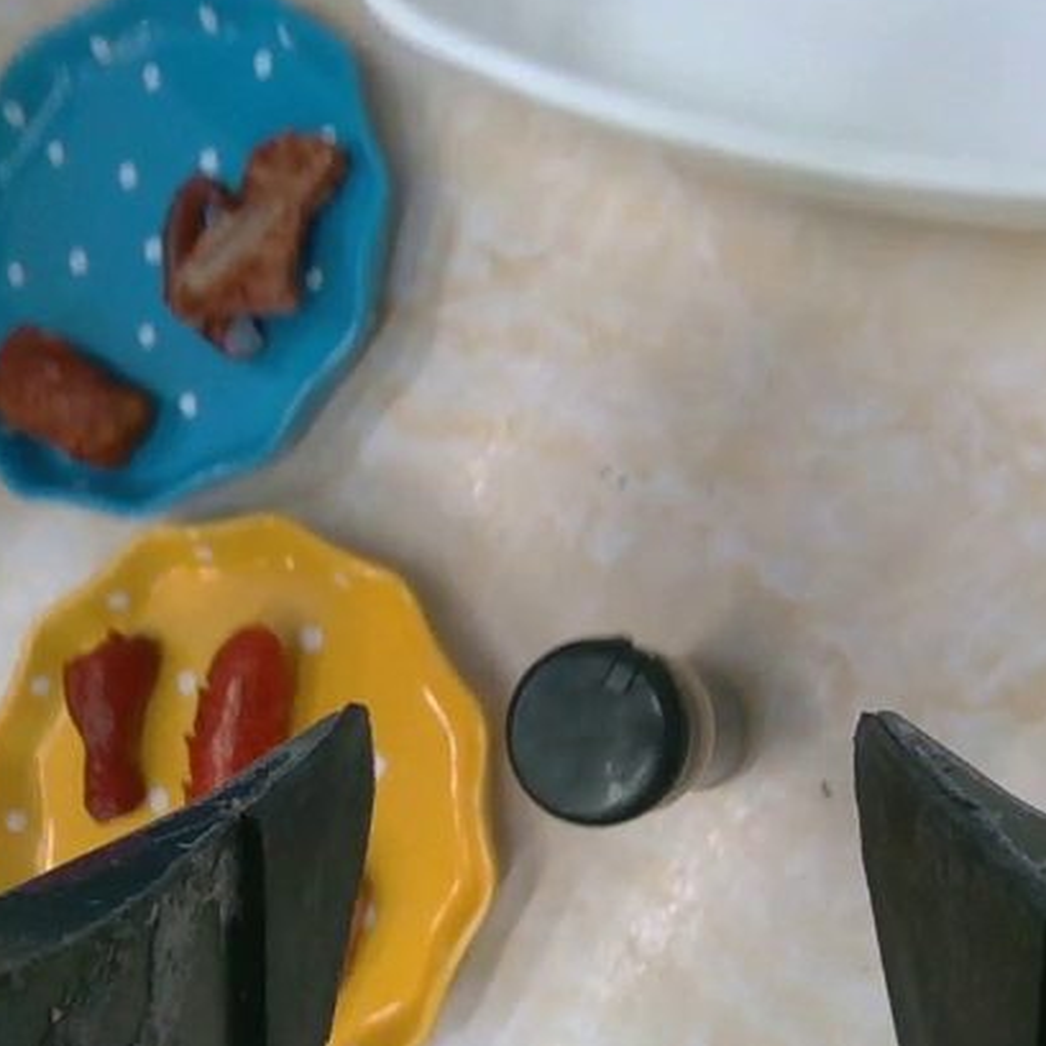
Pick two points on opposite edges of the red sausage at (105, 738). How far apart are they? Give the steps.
Physical size ~ 6.1 cm
Endpoints: (98, 819), (115, 635)
Apparent size = sqrt((115 - 98)**2 + (819 - 635)**2) = 185 px
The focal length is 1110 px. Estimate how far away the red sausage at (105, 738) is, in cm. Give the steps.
Depth = focal length * physical size / apparent size = 1110 * 6.1 / 185 = 36.6 cm
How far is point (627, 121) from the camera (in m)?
0.278
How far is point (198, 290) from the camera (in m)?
0.361
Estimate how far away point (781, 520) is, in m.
0.337
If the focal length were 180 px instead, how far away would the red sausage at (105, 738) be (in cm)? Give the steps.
Depth = focal length * physical size / apparent size = 180 * 6.1 / 185 = 5.9 cm
